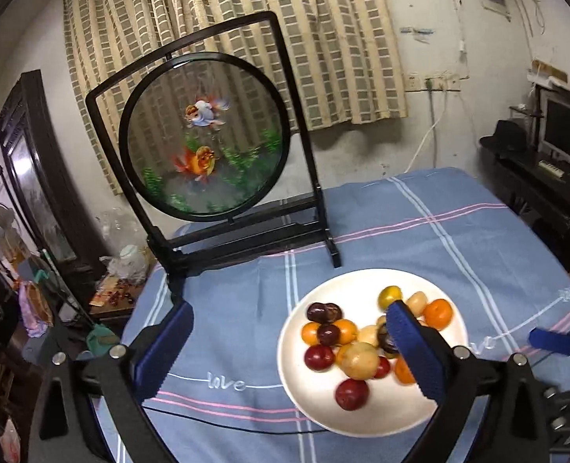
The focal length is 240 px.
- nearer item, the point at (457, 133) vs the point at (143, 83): the point at (143, 83)
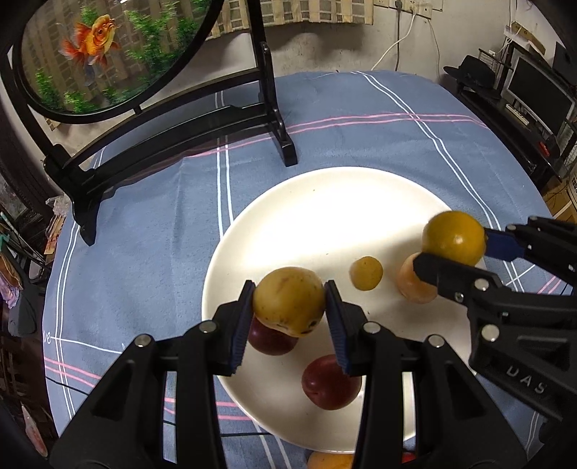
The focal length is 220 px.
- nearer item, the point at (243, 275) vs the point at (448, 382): the point at (448, 382)
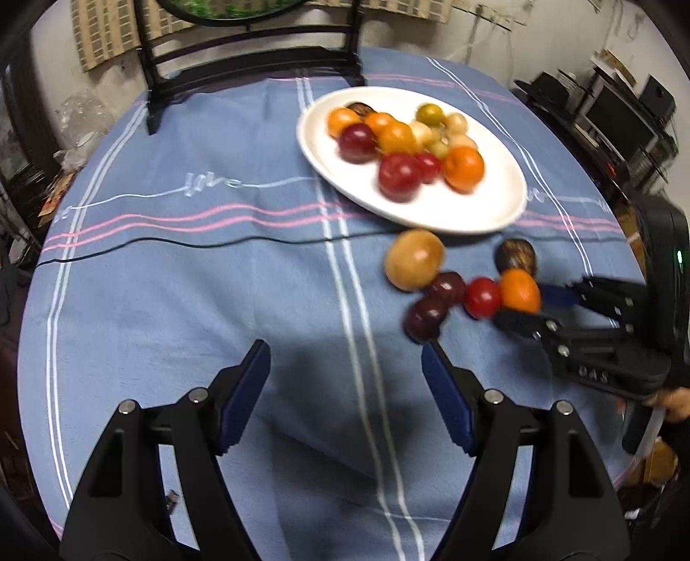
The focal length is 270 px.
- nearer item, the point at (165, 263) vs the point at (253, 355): the point at (253, 355)
